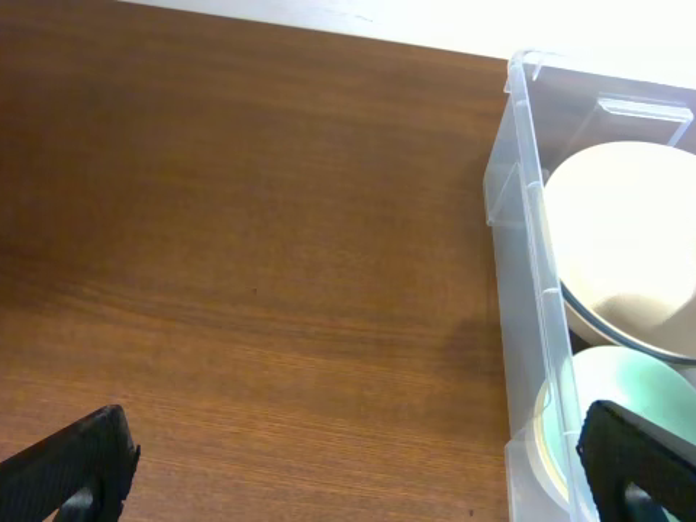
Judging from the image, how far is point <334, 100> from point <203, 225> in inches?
About 8.4 inches

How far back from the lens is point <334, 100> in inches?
About 21.1 inches

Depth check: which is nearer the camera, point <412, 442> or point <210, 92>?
Point <412, 442>

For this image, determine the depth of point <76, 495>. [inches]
About 3.1 inches

